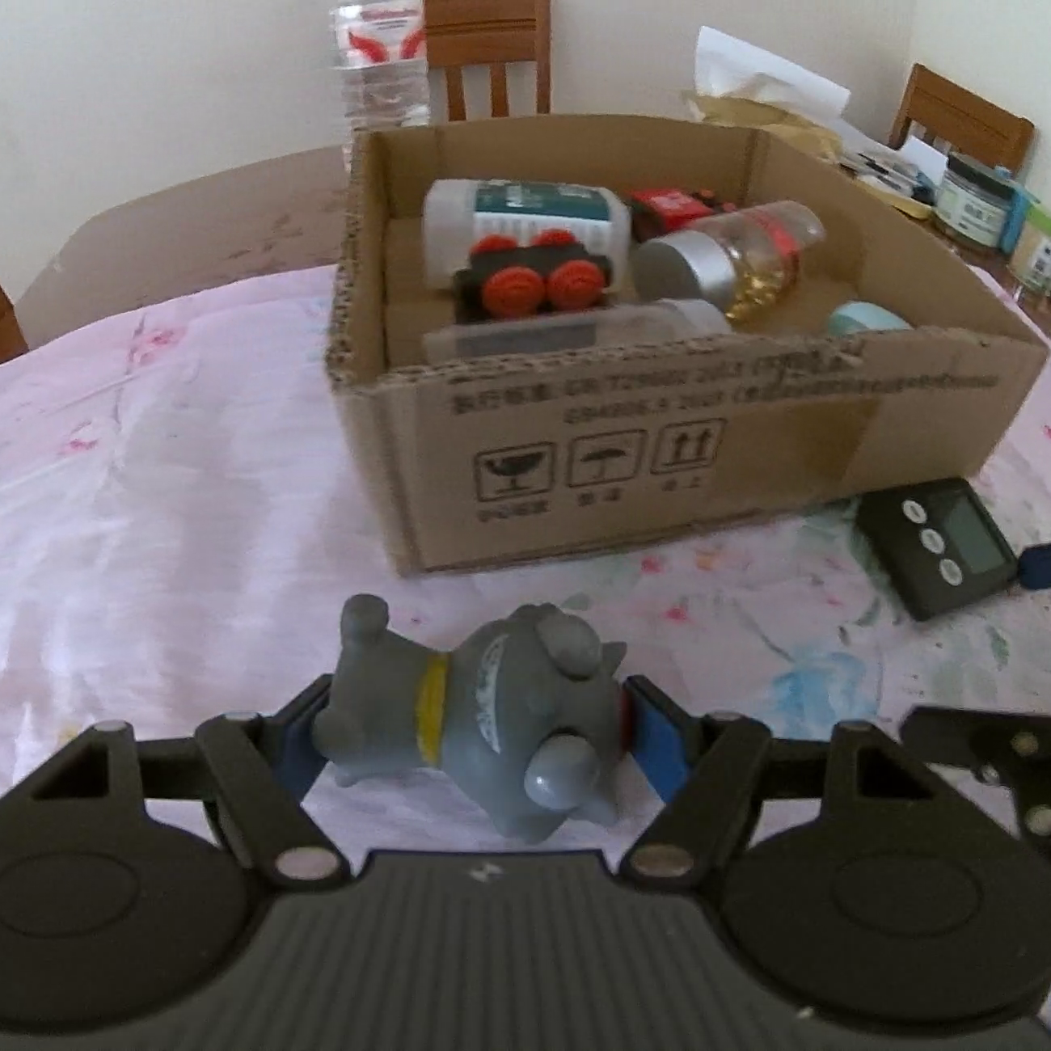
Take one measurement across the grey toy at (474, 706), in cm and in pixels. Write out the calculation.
Actual size ≈ 6.7 cm
Edge pixels: (336, 671), (625, 745)
Apparent size = √((625 - 336)² + (745 - 671)²) = 298 px
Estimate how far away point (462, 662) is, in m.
0.13
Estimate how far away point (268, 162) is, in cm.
47.3
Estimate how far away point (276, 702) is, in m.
0.16
